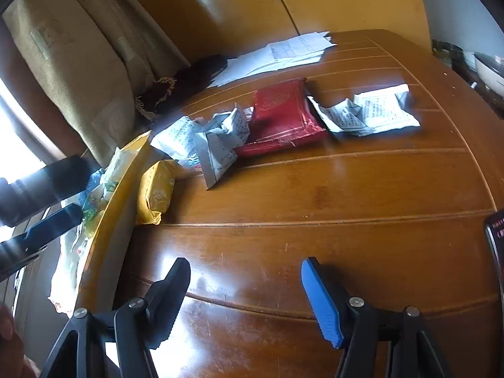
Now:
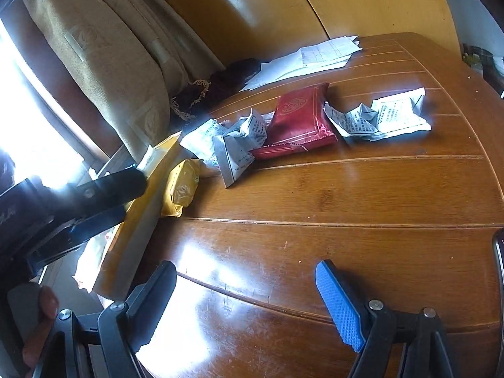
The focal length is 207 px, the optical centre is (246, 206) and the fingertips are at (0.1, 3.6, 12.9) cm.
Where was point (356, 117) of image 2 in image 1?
[344, 113]
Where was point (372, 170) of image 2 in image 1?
[364, 165]
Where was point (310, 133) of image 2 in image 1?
[297, 129]
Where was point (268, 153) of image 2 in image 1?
[253, 151]
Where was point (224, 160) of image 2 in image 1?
[206, 159]
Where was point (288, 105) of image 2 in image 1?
[268, 100]
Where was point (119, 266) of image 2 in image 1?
[99, 283]
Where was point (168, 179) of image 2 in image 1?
[141, 183]
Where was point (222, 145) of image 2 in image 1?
[204, 142]
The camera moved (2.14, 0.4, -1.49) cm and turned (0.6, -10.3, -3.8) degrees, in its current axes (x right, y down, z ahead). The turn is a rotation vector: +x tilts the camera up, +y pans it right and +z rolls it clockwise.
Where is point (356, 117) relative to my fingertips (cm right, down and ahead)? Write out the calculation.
Match in image 1: (344, 113)
Lens distortion: large, but it mostly cancels out here
Without the rotation = (344, 113) rotated by (-0.6, 10.3, 3.8) degrees = (401, 114)
Disparity in x = 401 - 356 = 45 px
Pixels from centre = 401 - 246 = 155 px
Depth = (focal length * move right - pixels from centre * move ahead) / disparity = (207 * 2.14 - 155 * (-1.49)) / 45 = (442.98 - (-230.95)) / 45 = 673.93 / 45 = 15.0 cm
Right of the camera ≈ 9.5 cm
Down from the camera ≈ -7.7 cm
From the fingertips = (right, down, depth) - fingertips = (9.5, -7.7, 15.0) - (0.1, 3.6, 12.9) = (9.4, -11.3, 2.1) cm
Would the fingertips close on that exact spot? no
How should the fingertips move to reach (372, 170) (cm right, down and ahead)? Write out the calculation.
Match in image 1: (364, 165)
Lens distortion: large, but it mostly cancels out here
Without the rotation = (364, 165) rotated by (-0.6, 10.3, 3.8) degrees = (422, 172)
Disparity in x = 422 - 372 = 50 px
Pixels from centre = 422 - 246 = 176 px
Depth = (focal length * move right - pixels from centre * move ahead) / disparity = (207 * 2.14 - 176 * (-1.49)) / 50 = (442.98 - (-262.24)) / 50 = 705.22 / 50 = 14.1 cm
Right of the camera ≈ 10.0 cm
Down from the camera ≈ -2.8 cm
From the fingertips = (right, down, depth) - fingertips = (10.0, -2.8, 14.1) - (0.1, 3.6, 12.9) = (9.9, -6.4, 1.2) cm
Would the fingertips close on that exact spot? no
